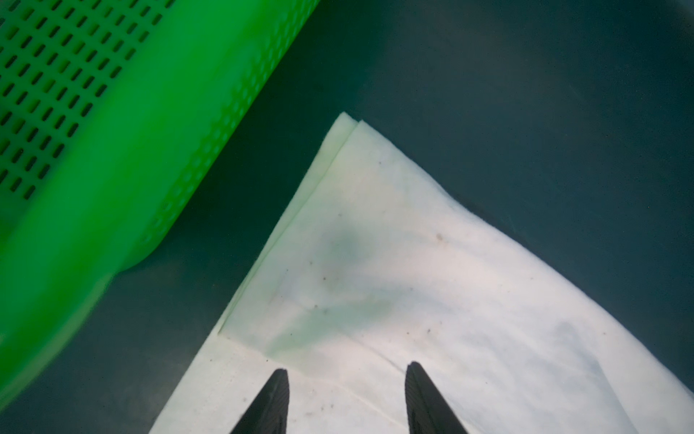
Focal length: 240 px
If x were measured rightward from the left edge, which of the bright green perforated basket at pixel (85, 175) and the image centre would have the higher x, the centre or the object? the centre
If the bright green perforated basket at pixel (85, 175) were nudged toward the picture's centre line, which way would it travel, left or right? right
